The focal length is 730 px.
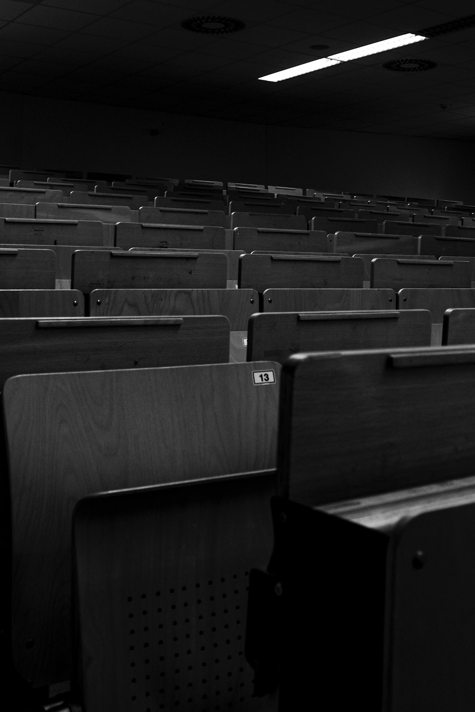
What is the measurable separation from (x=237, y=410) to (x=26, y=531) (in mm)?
330

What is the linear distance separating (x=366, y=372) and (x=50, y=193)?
3.44 m

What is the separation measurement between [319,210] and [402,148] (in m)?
8.02

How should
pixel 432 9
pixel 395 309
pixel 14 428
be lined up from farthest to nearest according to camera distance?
pixel 432 9, pixel 395 309, pixel 14 428

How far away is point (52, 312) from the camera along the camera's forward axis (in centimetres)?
160

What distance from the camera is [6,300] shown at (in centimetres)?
159

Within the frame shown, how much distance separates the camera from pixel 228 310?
6.24 ft

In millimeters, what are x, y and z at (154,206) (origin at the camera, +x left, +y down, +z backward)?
(460, -829, -4031)

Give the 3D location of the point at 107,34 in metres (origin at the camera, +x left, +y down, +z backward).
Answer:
(1.21, -2.99, -6.77)

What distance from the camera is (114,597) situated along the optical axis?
2.78 feet

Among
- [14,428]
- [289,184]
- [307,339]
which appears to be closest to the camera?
[14,428]

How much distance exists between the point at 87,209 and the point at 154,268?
4.80ft

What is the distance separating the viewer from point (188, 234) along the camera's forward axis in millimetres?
2938

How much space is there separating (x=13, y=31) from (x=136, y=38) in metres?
1.14

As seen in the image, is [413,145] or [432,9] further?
[413,145]

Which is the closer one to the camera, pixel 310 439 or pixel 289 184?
pixel 310 439

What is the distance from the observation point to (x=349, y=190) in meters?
11.9

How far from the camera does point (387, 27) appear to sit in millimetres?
6254

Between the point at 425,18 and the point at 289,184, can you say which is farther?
the point at 289,184

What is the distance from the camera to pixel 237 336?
1.76m

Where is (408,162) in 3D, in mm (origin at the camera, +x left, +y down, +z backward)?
(-2845, -3225, -12109)

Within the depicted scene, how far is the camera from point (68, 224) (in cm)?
264

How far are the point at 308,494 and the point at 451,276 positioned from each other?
2123 millimetres
